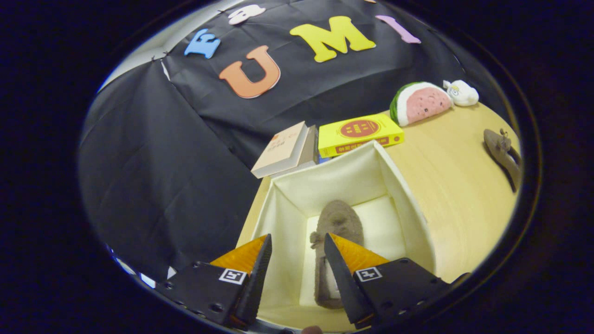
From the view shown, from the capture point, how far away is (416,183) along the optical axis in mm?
271

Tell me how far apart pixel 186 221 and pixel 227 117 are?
72.1cm

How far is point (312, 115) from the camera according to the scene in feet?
2.398

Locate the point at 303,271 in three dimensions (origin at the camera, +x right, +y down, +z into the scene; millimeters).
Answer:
(4, 226, 224)

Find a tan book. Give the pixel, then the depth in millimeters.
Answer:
[283, 150], 469 millimeters

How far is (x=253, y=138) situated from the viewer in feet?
2.808

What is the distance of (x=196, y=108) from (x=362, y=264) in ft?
3.498

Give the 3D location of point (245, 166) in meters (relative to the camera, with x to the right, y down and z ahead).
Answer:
(-0.369, -0.021, 0.948)

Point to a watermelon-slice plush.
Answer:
(420, 102)

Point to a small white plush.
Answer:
(461, 93)

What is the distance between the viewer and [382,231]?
21.9 cm

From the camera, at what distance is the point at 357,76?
55.8 cm

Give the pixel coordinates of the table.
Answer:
(454, 194)

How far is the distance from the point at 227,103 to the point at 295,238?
0.844 meters

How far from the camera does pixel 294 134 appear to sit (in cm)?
51.1

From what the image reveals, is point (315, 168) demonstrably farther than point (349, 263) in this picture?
Yes

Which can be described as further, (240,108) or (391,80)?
(240,108)

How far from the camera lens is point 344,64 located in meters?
0.523

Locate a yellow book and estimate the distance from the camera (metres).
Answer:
(359, 131), 0.429 metres

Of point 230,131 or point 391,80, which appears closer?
point 391,80

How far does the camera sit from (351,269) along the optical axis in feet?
0.246

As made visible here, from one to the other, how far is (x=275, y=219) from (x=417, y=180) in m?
0.325

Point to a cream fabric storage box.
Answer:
[399, 186]
